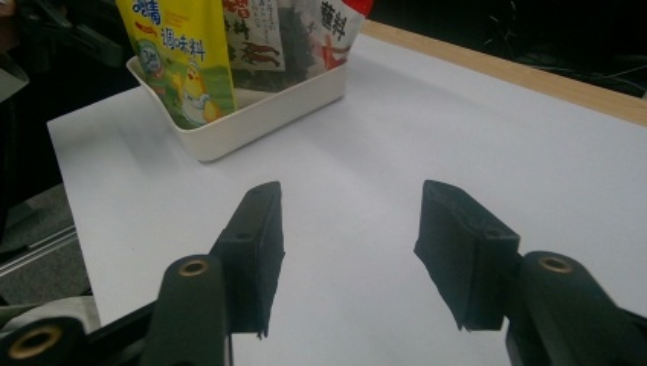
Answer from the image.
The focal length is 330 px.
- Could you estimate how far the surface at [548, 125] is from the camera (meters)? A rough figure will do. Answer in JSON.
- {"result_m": 0.36}
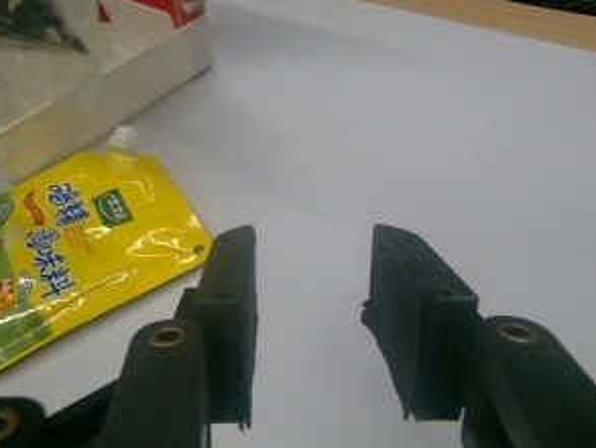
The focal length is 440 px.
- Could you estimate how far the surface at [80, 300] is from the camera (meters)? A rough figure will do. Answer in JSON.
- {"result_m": 0.24}
